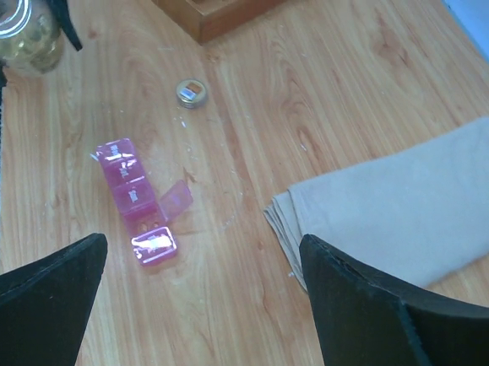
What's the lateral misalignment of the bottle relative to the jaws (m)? left 0.101
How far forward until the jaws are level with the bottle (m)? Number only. 0.101
